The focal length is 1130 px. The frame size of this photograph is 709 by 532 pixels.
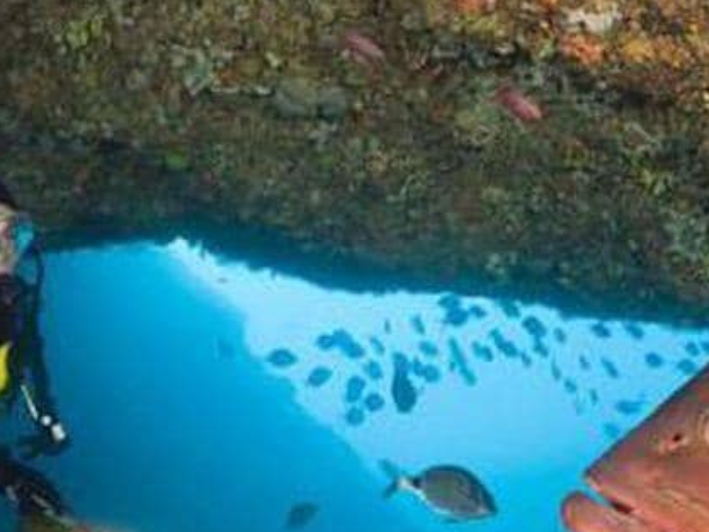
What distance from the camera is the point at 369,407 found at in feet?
45.0

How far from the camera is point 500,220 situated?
7.00 m

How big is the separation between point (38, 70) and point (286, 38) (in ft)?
4.88

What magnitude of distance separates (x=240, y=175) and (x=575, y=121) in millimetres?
2241

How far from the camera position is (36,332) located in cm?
625

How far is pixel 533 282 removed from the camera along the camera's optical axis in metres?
8.53

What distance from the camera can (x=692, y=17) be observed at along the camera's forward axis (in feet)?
13.1

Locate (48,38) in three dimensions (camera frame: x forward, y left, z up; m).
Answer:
(6.01, 1.50, 1.13)

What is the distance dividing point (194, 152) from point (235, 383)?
129 ft

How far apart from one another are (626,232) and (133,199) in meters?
3.57

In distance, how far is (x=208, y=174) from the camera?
699cm

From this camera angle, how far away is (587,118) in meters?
5.45

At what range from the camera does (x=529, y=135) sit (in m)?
5.75

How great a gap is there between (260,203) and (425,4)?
2901 mm

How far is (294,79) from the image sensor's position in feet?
18.6

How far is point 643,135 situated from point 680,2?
1.48 m

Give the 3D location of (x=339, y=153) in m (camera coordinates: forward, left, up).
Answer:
(6.58, 0.06, 0.63)

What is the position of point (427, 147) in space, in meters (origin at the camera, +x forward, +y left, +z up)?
(6.35, -0.43, 0.66)
